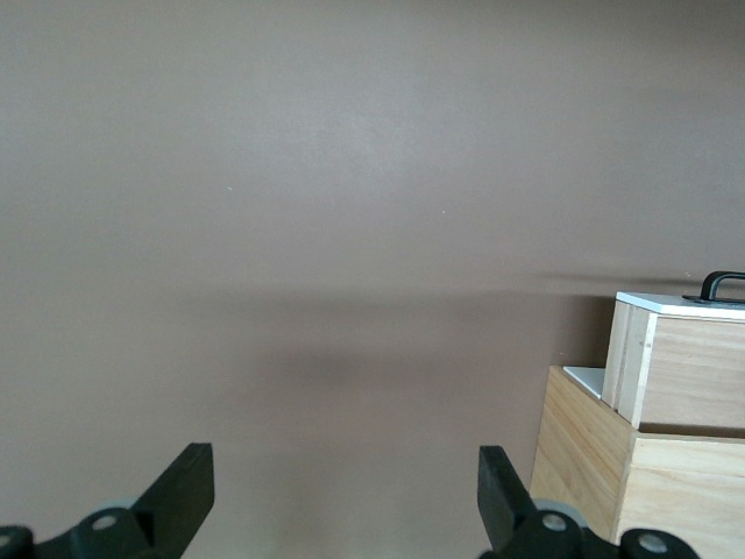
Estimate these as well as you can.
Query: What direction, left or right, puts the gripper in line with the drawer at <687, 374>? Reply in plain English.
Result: right
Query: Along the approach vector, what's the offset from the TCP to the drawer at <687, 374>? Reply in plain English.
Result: 12 inches or so.
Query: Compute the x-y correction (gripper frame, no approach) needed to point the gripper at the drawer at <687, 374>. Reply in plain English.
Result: The gripper should go 13 inches right and 2 inches down.
